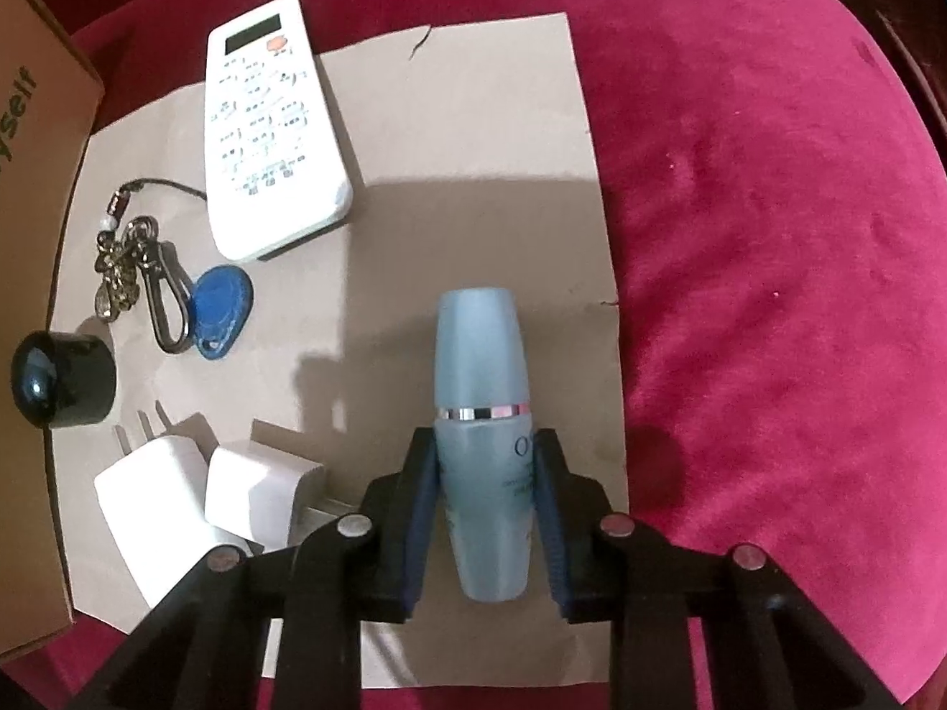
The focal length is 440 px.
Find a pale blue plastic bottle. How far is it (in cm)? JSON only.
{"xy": [483, 440], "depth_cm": 10.7}
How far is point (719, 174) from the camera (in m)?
0.148
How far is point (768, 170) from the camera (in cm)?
14.9
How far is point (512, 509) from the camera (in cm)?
10.8
